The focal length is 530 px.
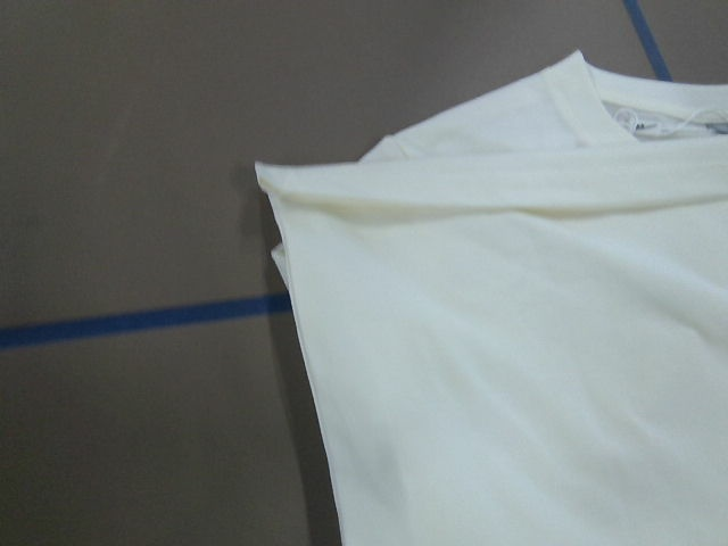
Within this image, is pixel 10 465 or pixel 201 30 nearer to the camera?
pixel 10 465

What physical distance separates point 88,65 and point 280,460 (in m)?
0.237

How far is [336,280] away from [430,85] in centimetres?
13.4

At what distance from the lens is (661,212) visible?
0.935 feet

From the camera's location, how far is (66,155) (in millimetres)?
274

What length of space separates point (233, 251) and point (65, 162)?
0.101m

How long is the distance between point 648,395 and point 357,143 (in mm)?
195

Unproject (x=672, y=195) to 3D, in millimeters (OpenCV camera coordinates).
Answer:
(167, -44, 287)

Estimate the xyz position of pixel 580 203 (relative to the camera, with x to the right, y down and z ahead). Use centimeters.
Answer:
(11.3, -3.8, 27.8)

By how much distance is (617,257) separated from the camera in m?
0.271

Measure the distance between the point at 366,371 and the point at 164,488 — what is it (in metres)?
0.101

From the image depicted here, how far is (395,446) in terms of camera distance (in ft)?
0.769

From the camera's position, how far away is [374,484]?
0.231 meters

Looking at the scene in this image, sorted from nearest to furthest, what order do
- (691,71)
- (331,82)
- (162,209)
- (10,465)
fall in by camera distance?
(10,465), (162,209), (331,82), (691,71)

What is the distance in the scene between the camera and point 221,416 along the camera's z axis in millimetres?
239

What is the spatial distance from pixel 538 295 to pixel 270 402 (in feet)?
0.460

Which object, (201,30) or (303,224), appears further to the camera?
(201,30)

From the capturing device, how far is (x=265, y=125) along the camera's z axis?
0.289 meters

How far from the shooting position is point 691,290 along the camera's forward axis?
0.272 m

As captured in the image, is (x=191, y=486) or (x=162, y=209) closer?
(x=191, y=486)

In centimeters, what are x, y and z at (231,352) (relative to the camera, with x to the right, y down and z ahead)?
(-6.2, 3.6, 24.8)

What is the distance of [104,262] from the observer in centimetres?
25.7

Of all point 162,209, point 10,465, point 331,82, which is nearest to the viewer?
point 10,465
